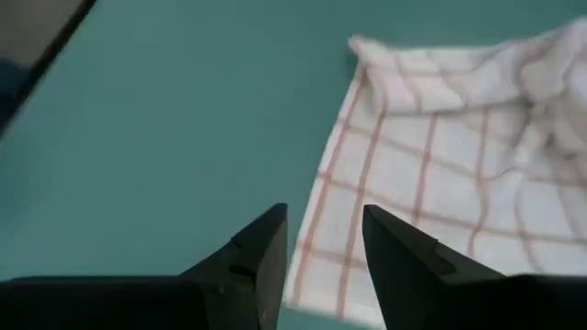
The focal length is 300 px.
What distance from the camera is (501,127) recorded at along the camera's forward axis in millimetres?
323

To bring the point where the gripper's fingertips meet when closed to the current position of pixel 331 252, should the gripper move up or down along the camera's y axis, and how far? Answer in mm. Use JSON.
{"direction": "down", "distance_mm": 53}

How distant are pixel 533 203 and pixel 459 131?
3.79 inches

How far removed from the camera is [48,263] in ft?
0.708

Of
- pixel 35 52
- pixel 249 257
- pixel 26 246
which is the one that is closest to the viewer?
pixel 249 257

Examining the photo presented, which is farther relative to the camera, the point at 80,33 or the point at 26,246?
the point at 80,33

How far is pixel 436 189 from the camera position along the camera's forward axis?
0.276m

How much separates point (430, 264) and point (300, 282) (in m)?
0.184

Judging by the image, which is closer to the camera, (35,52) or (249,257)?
(249,257)

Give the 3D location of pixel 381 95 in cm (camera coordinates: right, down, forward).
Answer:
(8.7, -7.3, 30.9)

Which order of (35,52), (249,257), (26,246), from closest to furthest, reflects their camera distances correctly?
(249,257), (26,246), (35,52)

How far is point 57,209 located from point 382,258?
26.4 centimetres

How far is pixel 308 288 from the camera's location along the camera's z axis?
229 mm

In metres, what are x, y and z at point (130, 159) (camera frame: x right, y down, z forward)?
(-0.148, -0.005, 0.259)

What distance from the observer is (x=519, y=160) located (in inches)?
11.99

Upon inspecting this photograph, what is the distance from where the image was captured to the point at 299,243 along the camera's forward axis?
243 millimetres

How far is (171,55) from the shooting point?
316 mm

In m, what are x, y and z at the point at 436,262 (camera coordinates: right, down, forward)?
(0.030, 0.021, 0.063)

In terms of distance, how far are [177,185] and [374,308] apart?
0.190m

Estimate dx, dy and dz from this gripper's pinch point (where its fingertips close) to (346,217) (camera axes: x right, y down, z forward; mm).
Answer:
(31, 27, 147)

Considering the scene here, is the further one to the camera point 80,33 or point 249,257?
point 80,33

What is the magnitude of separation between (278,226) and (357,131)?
0.756 feet

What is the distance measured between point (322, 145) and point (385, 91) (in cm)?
9.3

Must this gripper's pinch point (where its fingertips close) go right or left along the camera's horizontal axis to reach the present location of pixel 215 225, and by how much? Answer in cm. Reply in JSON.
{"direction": "left", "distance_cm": 7.8}

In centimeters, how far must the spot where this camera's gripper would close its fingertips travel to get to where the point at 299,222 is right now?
14.5

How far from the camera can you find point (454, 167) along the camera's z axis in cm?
28.9

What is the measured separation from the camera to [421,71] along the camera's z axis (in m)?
0.334
